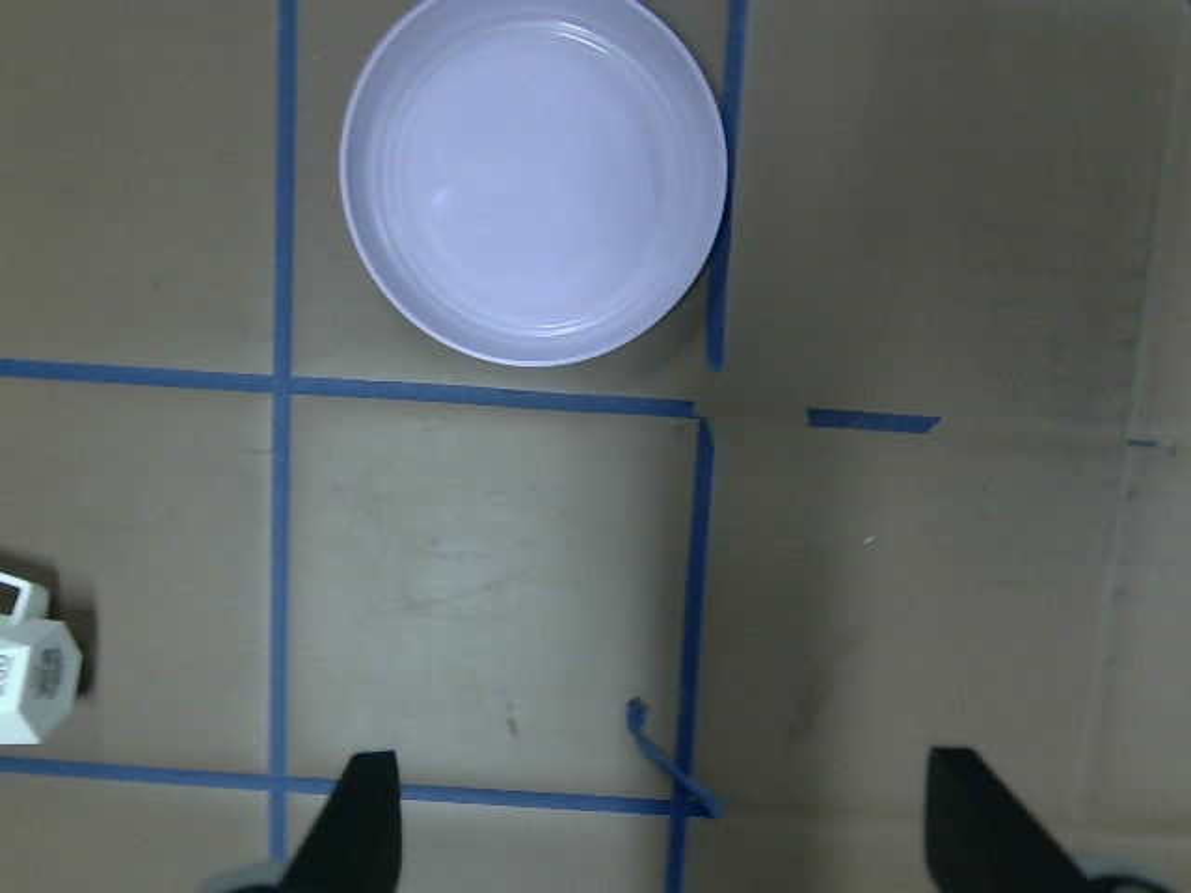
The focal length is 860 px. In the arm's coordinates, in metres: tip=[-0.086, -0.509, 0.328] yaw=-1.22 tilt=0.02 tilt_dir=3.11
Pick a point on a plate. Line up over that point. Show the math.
Plate: pixel (535, 159)
Going straight down, the gripper lands at: (626, 479)
Error right in the picture ≈ -0.048 m
Error up in the picture ≈ 0.176 m
Picture right, in the arm's axes = (cos(yaw), sin(yaw)) = (cos(-1.22), sin(-1.22)) = (0.344, -0.939)
Picture up, in the arm's axes = (-sin(yaw), cos(yaw)) = (0.939, 0.344)
Move = error right × picture right + error up × picture up = -0.048 × (0.344, -0.939) + 0.176 × (0.939, 0.344) = (0.149, 0.106) m
New position = tip + move = (-0.086, -0.509) + (0.149, 0.106) = (0.063, -0.403) m
Length of the move = √(0.149² + 0.106²) = 0.183 m
Already lined up (within 0.02 m)? 0.183 ≥ 0.02, so no
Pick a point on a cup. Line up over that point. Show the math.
Cup: pixel (40, 652)
Going straight down, the gripper lands at: (626, 479)
Error right in the picture ≈ -0.316 m
Error up in the picture ≈ -0.084 m
Picture right, in the arm's axes = (cos(yaw), sin(yaw)) = (cos(-1.22), sin(-1.22)) = (0.344, -0.939)
Picture up, in the arm's axes = (-sin(yaw), cos(yaw)) = (0.939, 0.344)
Move = error right × picture right + error up × picture up = -0.316 × (0.344, -0.939) + (-0.084) × (0.939, 0.344) = (-0.188, 0.268) m
New position = tip + move = (-0.086, -0.509) + (-0.188, 0.268) = (-0.274, -0.241) m
Length of the move = √((-0.188)² + 0.268²) = 0.327 m
Already lined up (within 0.02 m)? 0.327 ≥ 0.02, so no
